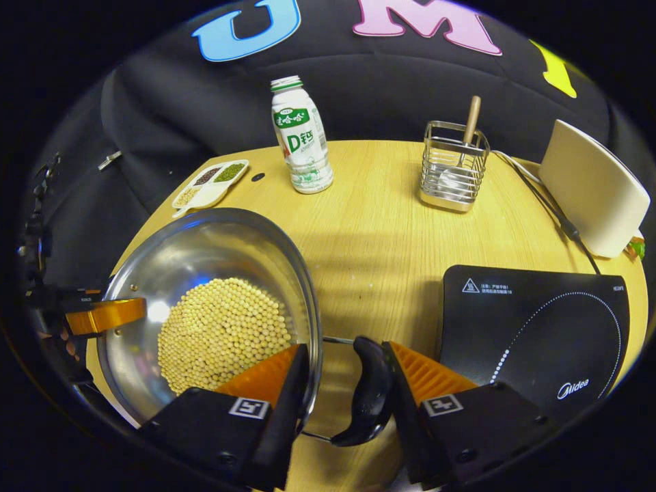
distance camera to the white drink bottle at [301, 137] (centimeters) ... 24.8
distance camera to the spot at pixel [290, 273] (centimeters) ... 15.4
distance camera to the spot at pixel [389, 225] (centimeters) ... 26.2
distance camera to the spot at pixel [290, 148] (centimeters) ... 26.4
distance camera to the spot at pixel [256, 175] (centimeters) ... 41.4
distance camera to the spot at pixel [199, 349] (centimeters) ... 16.7
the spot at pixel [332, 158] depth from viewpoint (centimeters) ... 40.3
